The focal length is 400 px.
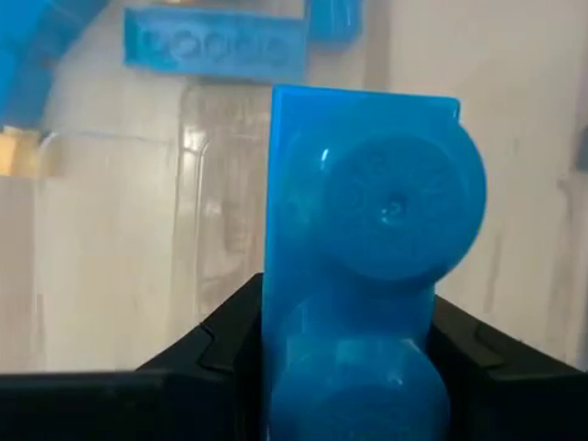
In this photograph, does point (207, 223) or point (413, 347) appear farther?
point (207, 223)

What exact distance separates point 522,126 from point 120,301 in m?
0.253

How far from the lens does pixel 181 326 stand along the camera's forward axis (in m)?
0.236

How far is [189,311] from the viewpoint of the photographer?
0.769 ft

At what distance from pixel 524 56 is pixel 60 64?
0.849 feet

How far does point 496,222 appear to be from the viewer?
22.7 cm

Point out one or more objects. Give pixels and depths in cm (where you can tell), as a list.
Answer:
- blue studded block (371,233): 5.8 cm
- clear tray (207,221)

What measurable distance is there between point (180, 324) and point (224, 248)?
0.176 ft

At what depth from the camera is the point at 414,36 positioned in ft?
0.713

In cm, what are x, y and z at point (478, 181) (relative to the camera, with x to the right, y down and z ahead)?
(2.8, -0.6, 6.0)

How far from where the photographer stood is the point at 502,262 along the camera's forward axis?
0.229 m

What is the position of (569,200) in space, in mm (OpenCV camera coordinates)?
(157, -12, 225)

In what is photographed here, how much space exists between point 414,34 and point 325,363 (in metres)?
0.209

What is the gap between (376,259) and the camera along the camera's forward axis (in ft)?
0.192

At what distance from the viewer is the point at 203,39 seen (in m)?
0.210

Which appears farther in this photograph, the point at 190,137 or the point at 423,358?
the point at 190,137

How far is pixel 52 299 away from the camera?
0.770ft
